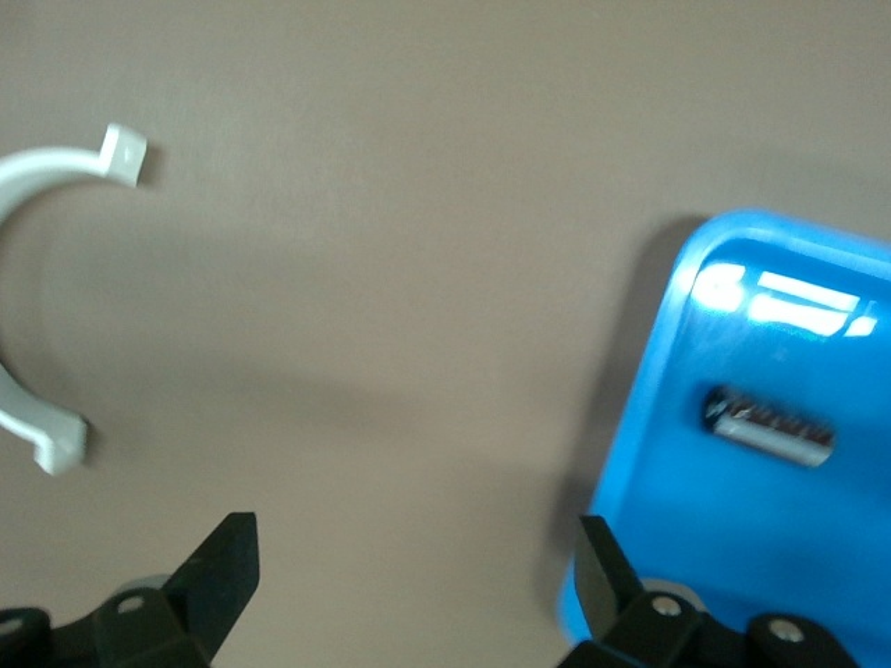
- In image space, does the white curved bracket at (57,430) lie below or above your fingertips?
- The white curved bracket at (57,430) appears above the fingertips in the photo.
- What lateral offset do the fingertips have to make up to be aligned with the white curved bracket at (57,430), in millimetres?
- For the white curved bracket at (57,430): 222 millimetres left.
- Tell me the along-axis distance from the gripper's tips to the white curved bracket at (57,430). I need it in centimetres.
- Roughly 15.2 centimetres ahead of the tips.
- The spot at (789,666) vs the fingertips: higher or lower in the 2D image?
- The spot at (789,666) is lower in the 2D image.
